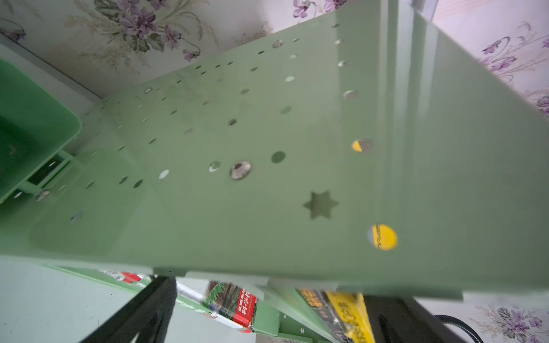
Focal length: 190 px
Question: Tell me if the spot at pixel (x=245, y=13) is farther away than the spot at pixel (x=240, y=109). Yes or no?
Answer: yes

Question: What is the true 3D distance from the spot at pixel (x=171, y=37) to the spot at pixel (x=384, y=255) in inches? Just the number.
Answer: 11.9

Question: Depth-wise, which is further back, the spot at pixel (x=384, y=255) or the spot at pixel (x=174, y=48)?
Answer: spot at pixel (x=174, y=48)

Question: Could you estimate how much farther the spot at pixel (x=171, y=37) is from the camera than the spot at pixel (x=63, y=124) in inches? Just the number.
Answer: 3.1

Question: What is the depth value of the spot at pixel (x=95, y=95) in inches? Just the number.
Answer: 11.1

